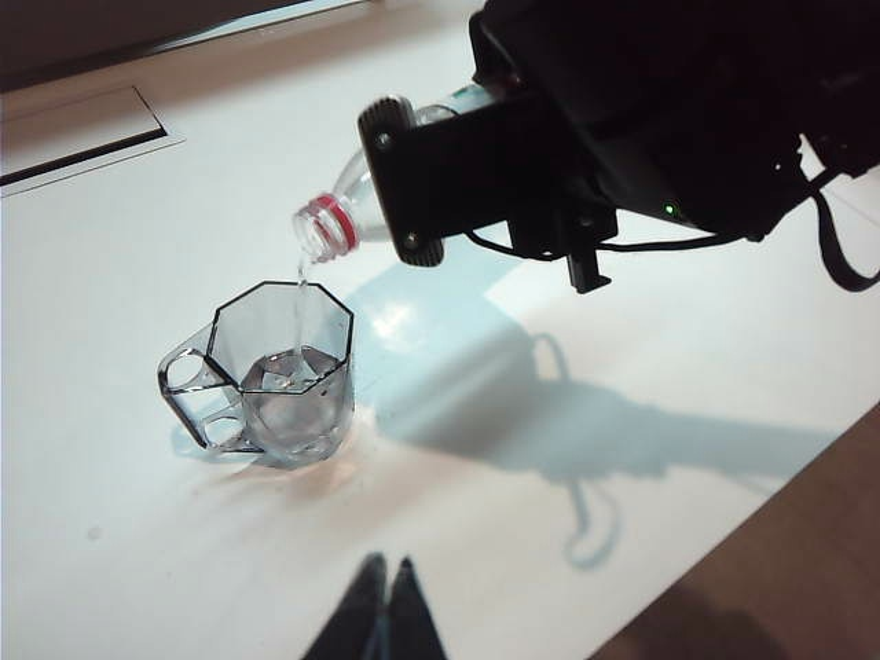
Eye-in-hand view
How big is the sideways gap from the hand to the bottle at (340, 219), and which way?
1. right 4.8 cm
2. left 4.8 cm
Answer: 2
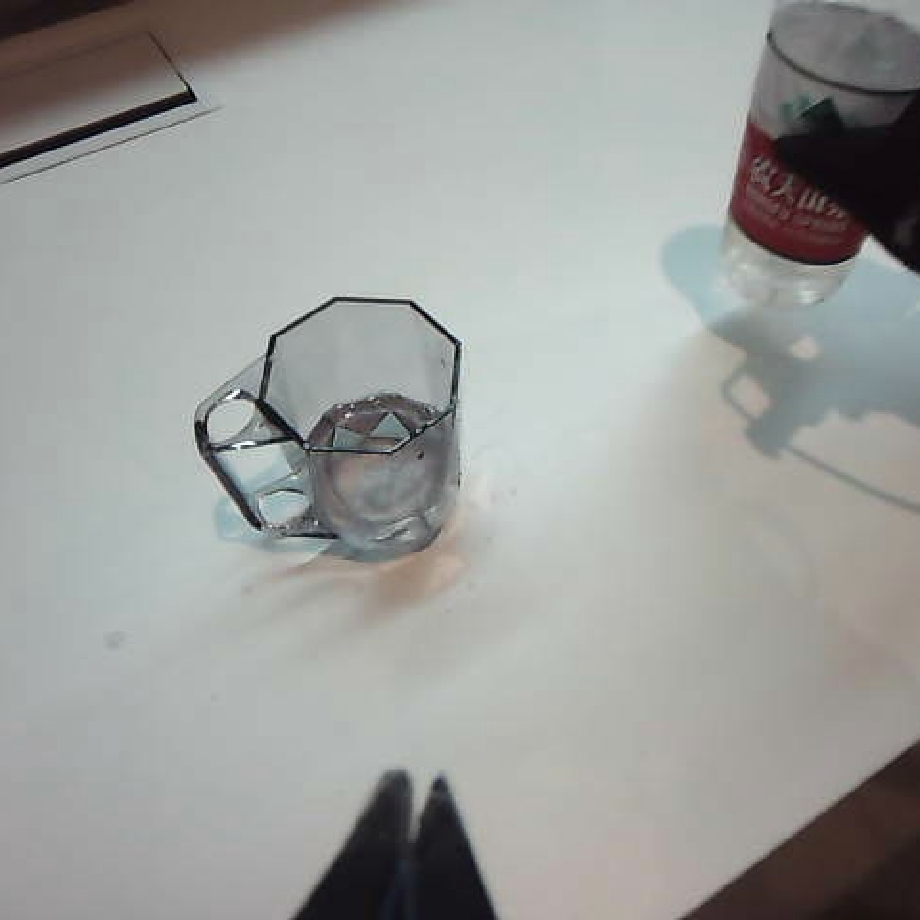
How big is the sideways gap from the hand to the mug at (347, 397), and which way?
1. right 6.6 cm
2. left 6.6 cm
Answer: 2
